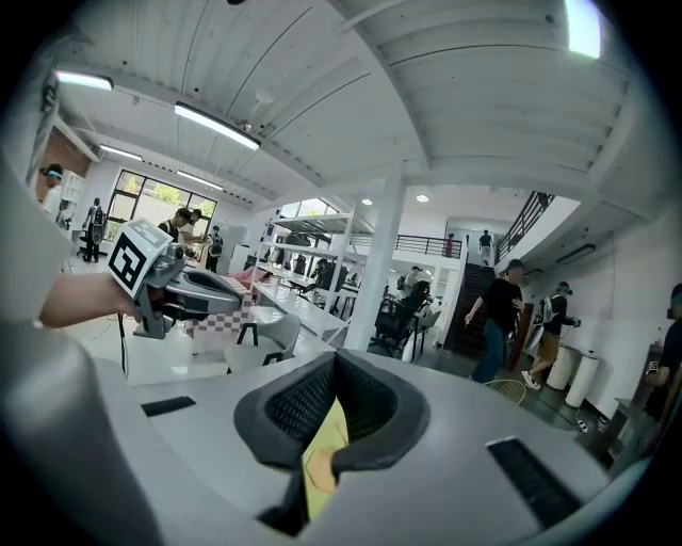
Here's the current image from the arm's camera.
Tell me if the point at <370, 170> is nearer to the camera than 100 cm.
no

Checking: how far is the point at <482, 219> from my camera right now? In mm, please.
5558

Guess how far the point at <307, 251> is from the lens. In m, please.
2.013

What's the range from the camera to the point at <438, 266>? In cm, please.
616.8

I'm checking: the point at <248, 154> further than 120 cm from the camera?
yes

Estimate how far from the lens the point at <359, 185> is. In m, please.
2.386

